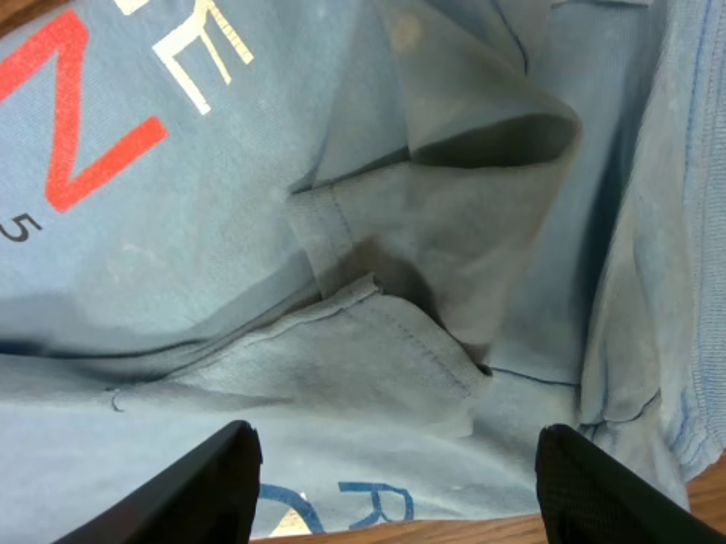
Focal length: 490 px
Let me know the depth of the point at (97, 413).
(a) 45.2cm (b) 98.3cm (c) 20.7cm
(c) 20.7cm
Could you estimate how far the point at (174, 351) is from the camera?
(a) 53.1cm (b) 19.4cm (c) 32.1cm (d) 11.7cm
(b) 19.4cm
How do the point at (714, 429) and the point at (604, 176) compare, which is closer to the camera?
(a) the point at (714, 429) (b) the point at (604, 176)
(b) the point at (604, 176)
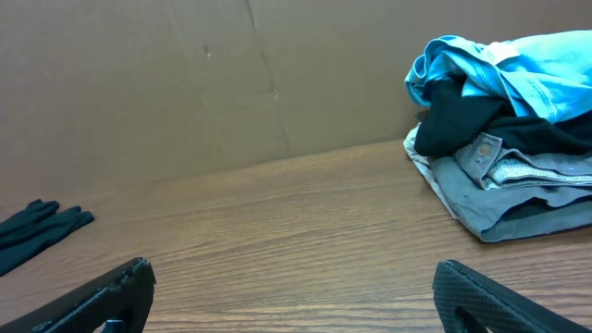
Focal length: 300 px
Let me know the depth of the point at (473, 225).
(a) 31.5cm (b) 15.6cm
(a) 31.5cm
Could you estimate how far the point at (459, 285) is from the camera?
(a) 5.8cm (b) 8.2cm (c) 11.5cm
(b) 8.2cm
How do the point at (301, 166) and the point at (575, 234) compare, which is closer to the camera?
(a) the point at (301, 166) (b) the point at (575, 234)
(b) the point at (575, 234)
